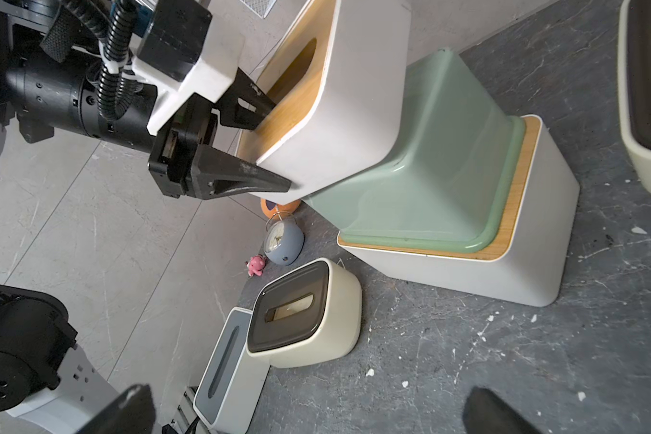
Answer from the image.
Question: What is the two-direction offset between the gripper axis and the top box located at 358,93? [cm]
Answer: Move 2.5 cm to the right and 6.4 cm up.

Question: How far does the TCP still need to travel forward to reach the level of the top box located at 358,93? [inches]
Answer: 5.6 in or so.

